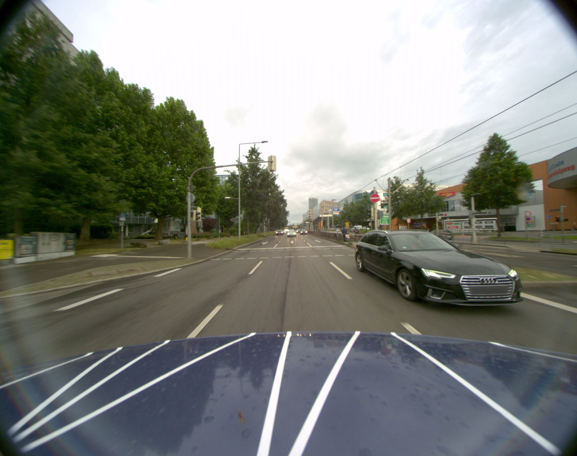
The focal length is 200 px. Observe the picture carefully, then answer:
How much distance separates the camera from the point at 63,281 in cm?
713

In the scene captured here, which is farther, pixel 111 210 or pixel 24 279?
pixel 111 210

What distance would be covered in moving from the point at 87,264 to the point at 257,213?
70.0 feet

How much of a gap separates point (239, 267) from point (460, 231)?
4858 centimetres

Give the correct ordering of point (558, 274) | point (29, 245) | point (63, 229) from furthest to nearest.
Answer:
point (63, 229) → point (29, 245) → point (558, 274)

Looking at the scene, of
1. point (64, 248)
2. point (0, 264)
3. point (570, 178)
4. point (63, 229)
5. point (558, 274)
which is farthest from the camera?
point (570, 178)

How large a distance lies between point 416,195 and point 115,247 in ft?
155

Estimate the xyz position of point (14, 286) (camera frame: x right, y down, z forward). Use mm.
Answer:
(-8911, 1820, 6570)

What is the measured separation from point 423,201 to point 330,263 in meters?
38.2

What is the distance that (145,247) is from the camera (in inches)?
658

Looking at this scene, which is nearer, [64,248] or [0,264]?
[0,264]

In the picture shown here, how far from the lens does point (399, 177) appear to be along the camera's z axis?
50.0 m

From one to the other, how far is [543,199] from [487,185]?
148 ft

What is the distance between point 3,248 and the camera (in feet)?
29.2

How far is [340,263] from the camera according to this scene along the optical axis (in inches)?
373

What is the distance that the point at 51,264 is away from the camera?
1003 centimetres

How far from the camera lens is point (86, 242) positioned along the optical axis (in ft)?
59.7

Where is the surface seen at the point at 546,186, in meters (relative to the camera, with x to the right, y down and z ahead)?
(63.44, -10.87, 50.06)

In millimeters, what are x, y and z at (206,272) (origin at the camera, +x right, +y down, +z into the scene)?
(-3484, 1760, 8511)

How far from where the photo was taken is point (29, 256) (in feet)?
32.2

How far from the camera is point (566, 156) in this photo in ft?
122

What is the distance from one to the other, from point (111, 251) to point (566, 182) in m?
73.4

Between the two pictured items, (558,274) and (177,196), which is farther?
(177,196)
